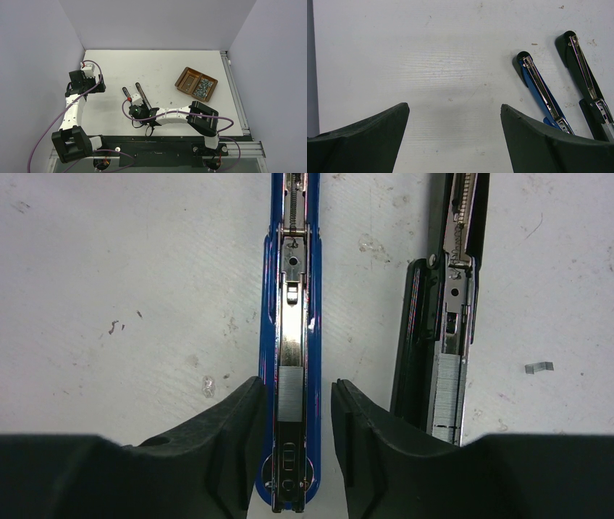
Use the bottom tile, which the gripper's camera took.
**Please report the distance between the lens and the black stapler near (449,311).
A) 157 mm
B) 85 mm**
A

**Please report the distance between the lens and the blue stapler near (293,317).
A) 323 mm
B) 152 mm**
B

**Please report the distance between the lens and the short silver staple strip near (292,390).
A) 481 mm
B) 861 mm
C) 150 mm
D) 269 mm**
C

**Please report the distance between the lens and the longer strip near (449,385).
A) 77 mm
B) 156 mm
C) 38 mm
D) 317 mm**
B

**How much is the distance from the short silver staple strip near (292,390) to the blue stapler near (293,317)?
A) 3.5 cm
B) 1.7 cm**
A

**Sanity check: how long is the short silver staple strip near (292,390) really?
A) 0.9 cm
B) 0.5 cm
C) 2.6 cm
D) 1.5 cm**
C

